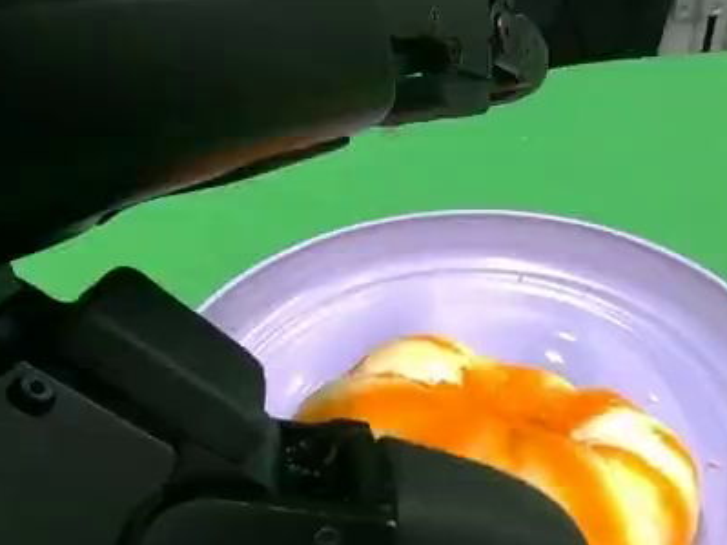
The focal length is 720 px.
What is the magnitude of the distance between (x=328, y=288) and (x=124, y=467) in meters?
0.190

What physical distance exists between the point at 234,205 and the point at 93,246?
0.067 metres

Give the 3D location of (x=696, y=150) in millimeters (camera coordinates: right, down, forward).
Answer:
(175, -64, 369)

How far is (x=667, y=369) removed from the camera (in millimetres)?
234

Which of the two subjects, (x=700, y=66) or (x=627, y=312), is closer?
(x=627, y=312)

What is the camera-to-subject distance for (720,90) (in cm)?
42.6

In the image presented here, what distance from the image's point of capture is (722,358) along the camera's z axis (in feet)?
0.744

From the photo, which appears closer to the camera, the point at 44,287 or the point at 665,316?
the point at 665,316

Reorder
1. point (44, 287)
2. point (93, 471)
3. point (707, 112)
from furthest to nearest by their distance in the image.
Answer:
1. point (707, 112)
2. point (44, 287)
3. point (93, 471)

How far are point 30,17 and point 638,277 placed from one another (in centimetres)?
23.5

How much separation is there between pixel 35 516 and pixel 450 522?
0.054 m

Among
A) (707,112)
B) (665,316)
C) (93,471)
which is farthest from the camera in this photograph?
(707,112)

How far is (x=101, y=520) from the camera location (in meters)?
0.088

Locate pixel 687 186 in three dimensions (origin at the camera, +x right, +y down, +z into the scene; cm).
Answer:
(15.7, -4.2, 34.1)

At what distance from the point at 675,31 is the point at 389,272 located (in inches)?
32.19

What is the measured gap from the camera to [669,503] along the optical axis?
160 mm

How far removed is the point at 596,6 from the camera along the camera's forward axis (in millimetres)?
889

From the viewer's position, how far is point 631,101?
0.423 metres

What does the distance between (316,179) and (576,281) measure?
0.154m

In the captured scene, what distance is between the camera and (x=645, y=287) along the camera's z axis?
0.838 ft

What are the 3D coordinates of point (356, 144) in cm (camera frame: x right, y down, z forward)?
(-0.3, -7.0, 40.0)

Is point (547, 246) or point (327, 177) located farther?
point (327, 177)

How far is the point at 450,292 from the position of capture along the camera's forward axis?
0.911 feet
